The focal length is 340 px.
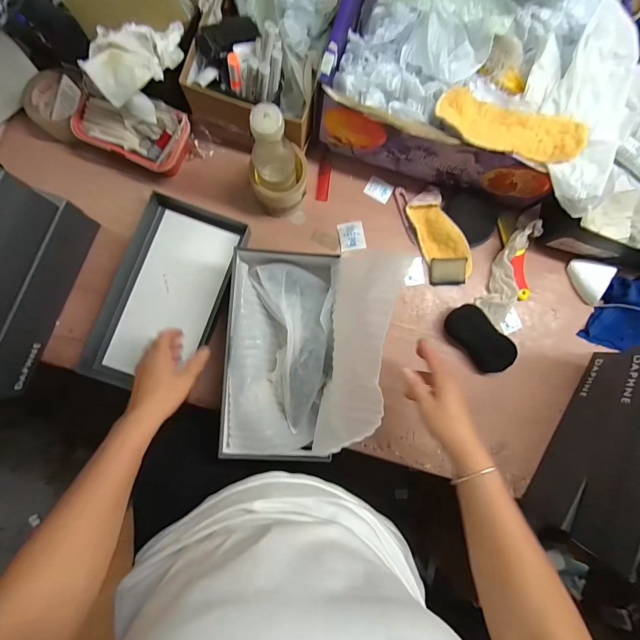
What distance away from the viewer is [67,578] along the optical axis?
27.9 cm

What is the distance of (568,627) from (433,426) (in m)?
0.200

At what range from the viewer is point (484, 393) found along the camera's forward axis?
1.929ft

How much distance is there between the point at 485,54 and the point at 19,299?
705mm

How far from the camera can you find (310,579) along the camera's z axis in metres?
0.260

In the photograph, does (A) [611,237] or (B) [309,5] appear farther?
(A) [611,237]

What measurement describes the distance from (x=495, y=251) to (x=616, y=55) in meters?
0.282

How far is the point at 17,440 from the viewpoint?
47.68 inches

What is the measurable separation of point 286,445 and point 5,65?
0.705m

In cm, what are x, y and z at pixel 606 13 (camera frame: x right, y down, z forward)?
(35.1, -37.6, 42.3)

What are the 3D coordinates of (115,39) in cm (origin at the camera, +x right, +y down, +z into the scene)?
(-26.7, -36.5, 44.9)

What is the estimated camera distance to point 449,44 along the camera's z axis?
1.496ft

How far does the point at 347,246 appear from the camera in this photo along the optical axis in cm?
59.5

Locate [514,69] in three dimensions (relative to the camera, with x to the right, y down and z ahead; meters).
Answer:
(0.278, -0.359, 0.493)

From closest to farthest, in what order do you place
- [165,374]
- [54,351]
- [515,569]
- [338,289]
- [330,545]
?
[330,545], [515,569], [165,374], [338,289], [54,351]

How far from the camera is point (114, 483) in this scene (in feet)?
1.140

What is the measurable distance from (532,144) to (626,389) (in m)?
0.371

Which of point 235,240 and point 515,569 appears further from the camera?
point 235,240

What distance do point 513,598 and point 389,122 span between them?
1.855 feet

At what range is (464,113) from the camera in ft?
1.549

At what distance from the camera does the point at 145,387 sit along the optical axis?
0.415 metres

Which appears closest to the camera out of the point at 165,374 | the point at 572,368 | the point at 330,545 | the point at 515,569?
the point at 330,545
